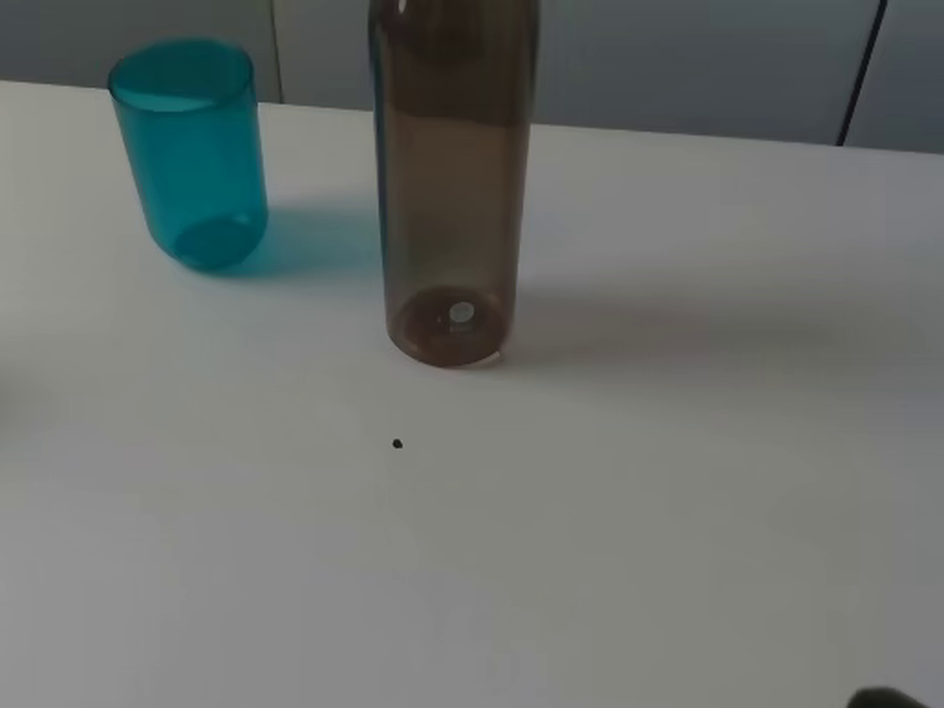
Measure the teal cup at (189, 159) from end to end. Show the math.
Actual size ~ 11.4 cm
Edges: (177, 41), (201, 272)
Apparent size = sqrt((201 - 177)**2 + (272 - 41)**2) = 232 px
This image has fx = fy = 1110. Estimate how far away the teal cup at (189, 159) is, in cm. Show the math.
Distance from the camera = focal length * actual size / apparent size = 1110 * 11.4 / 232 = 54.5 cm
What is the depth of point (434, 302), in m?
0.494
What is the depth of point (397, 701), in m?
0.417
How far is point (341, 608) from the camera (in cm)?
44.5
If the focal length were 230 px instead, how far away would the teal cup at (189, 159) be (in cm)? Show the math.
Distance from the camera = focal length * actual size / apparent size = 230 * 11.4 / 232 = 11.3 cm
